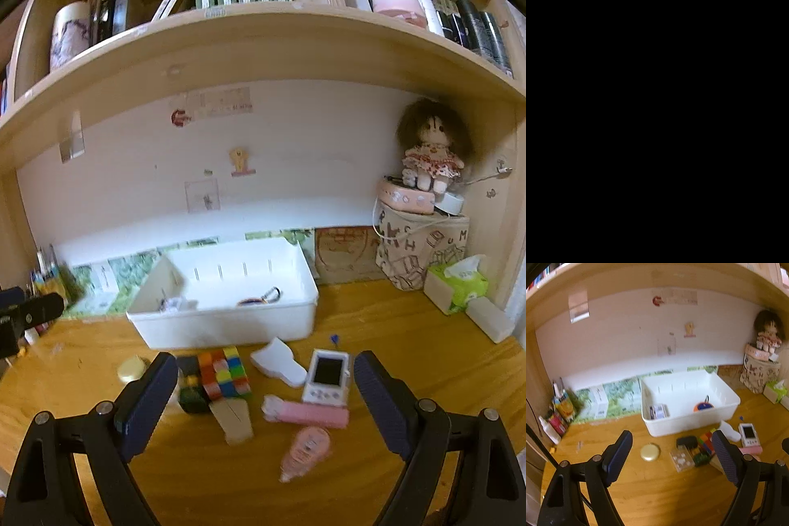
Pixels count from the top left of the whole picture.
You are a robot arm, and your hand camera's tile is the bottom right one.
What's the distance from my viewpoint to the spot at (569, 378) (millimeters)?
Its depth is about 455 mm.
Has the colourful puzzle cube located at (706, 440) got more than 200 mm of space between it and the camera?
yes
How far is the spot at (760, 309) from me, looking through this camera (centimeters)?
It's roughly 36.3 cm from the lens.
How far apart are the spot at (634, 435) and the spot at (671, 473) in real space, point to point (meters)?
roughly 0.176 m
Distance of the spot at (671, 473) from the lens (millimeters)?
Its depth is about 278 mm.
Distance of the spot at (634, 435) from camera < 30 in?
yes
